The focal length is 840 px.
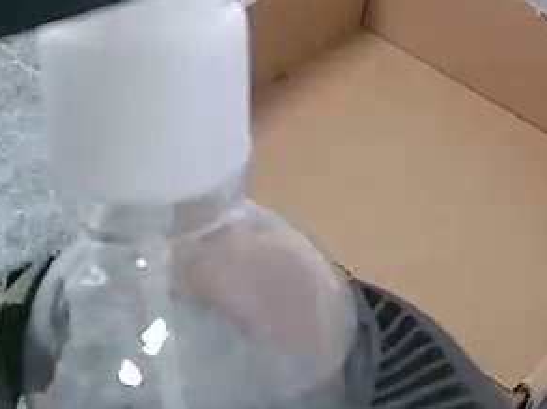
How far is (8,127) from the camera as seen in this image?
35.7 centimetres

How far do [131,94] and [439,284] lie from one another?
279 millimetres

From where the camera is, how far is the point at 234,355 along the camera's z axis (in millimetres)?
103

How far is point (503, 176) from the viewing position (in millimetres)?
400

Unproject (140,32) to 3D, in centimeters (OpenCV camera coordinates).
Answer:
(-1.5, -1.9, 9.3)

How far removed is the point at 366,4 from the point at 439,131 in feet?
0.245

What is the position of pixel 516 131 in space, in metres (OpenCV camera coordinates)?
(0.113, -0.035, 0.408)

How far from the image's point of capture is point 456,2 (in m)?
0.391

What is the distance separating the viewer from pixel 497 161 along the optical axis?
405mm

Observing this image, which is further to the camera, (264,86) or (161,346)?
(264,86)

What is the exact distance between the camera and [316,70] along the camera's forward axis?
0.422m

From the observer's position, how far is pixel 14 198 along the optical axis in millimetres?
335

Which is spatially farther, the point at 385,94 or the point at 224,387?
the point at 385,94

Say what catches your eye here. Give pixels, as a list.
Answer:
- clear bottle (195, 398)

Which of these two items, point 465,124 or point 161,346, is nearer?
point 161,346

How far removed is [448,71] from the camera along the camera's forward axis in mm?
418

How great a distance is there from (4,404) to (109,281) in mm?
19
